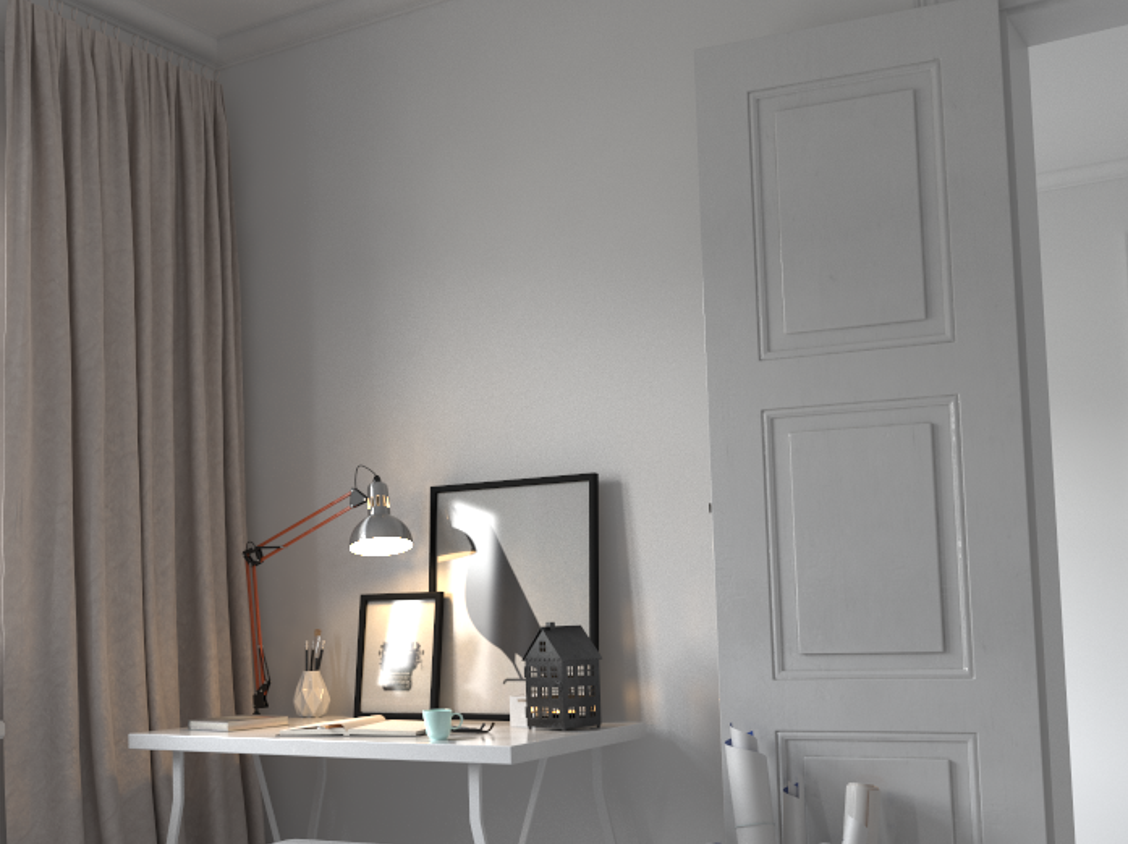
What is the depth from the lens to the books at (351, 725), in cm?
339.2
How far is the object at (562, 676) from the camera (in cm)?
334.4
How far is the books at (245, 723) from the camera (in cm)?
363.7
